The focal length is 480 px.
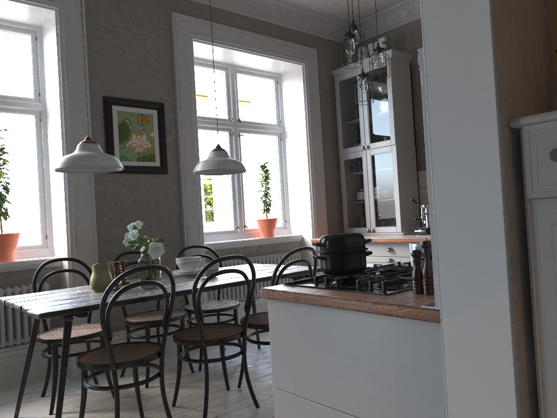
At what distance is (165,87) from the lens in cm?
420

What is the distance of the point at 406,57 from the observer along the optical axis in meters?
5.10

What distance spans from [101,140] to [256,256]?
191cm

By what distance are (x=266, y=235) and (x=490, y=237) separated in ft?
13.6

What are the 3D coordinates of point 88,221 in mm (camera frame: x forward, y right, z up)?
(3682, -1612, -94)

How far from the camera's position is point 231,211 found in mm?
5102

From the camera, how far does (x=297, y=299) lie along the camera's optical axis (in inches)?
63.3

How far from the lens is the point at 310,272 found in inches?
125

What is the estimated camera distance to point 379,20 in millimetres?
5469

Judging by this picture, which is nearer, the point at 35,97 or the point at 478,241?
the point at 478,241

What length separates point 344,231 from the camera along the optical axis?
552 centimetres

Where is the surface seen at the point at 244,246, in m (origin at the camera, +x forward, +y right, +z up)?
(4.93, -0.56, -0.39)

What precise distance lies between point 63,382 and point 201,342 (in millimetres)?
700

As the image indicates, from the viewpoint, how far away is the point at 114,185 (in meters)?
3.86

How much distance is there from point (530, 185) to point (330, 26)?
498cm

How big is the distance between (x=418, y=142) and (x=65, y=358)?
400cm

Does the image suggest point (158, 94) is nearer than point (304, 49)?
Yes

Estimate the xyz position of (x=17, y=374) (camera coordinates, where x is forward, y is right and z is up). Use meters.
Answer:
(3.52, -2.06, -1.21)

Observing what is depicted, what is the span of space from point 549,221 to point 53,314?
2182mm

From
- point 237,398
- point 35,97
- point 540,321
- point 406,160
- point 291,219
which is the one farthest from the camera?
point 291,219

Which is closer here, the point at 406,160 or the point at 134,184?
the point at 134,184

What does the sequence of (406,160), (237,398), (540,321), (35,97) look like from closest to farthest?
(540,321), (237,398), (35,97), (406,160)

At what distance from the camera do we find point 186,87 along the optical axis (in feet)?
14.1
